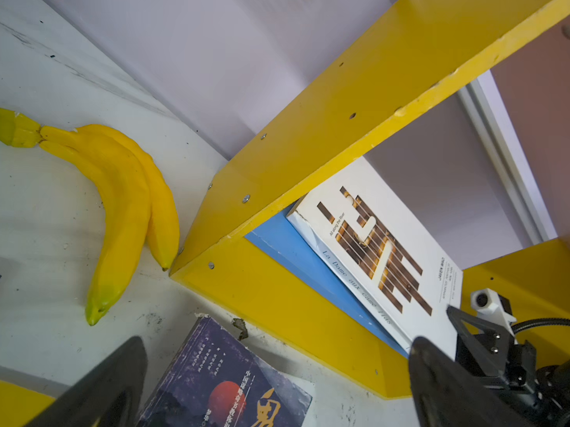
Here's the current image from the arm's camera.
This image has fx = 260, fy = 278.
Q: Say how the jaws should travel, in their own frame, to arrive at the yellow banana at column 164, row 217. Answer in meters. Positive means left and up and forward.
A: [+0.13, -0.06, +0.19]
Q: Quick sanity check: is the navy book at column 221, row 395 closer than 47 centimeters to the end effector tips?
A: Yes
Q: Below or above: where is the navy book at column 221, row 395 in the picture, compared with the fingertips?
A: Below
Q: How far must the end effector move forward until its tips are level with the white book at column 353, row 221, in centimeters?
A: 22
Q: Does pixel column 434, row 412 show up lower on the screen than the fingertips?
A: Yes
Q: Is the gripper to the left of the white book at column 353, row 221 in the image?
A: Yes
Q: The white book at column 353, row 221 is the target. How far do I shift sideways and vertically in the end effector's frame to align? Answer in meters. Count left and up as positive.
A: [-0.09, -0.08]
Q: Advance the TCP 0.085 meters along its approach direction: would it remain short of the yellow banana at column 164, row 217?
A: Yes
